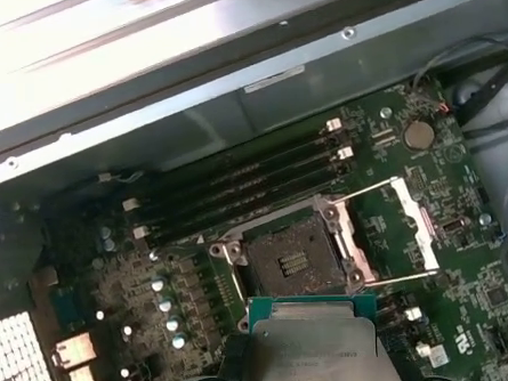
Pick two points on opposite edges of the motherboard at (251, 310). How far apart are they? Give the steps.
Physical size ~ 28.1 cm
Edges: (113, 359), (498, 225)
Apparent size = sqrt((498 - 113)**2 + (359 - 225)**2) = 408 px
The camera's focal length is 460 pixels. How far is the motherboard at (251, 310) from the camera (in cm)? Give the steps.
Depth = focal length * physical size / apparent size = 460 * 28.1 / 408 = 31.7 cm
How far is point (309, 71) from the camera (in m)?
0.225
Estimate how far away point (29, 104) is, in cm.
35.1
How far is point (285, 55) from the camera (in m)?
0.172
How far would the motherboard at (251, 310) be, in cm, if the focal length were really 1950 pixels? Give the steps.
Depth = focal length * physical size / apparent size = 1950 * 28.1 / 408 = 134.3 cm
